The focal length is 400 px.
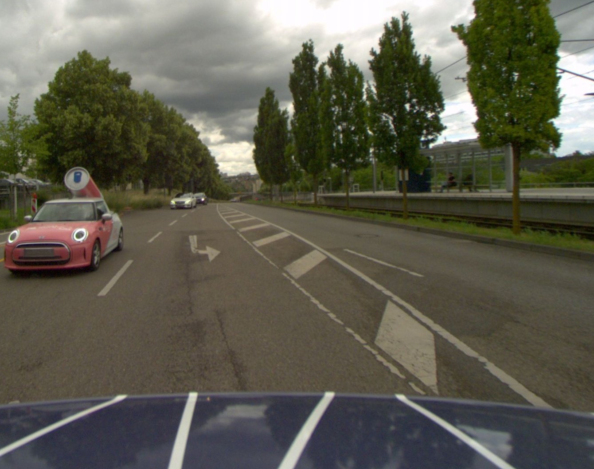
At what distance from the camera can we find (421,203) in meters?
27.8

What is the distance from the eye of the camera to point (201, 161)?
58.2 metres

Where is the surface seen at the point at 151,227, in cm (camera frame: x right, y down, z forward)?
(-661, -28, 1723)

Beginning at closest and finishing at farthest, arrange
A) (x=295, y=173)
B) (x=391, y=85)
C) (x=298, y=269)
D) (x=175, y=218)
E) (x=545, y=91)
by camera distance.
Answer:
(x=298, y=269), (x=545, y=91), (x=391, y=85), (x=175, y=218), (x=295, y=173)

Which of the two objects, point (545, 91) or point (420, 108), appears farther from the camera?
point (420, 108)

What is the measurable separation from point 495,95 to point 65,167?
76.8 ft

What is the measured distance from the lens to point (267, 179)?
43.1 metres

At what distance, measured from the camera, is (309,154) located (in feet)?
90.1

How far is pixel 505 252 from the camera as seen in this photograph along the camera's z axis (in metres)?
10.6

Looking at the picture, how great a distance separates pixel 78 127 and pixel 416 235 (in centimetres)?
1995

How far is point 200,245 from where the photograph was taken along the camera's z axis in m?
11.5

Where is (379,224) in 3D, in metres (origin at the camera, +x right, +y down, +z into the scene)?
(2.80, -0.46, 16.35)

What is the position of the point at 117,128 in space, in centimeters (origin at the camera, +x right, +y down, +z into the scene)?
(-1114, -648, 2268)

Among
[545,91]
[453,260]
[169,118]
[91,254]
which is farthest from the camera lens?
[169,118]

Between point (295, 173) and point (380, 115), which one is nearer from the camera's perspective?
point (380, 115)

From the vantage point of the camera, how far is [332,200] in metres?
43.4

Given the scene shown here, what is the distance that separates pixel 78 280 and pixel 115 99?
22760 mm

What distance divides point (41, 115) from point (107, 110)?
4.27 metres

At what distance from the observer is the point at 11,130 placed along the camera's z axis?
1619cm

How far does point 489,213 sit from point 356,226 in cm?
883

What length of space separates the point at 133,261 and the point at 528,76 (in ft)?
35.9

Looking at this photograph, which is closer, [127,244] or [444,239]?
[127,244]

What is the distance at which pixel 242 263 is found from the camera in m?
8.97
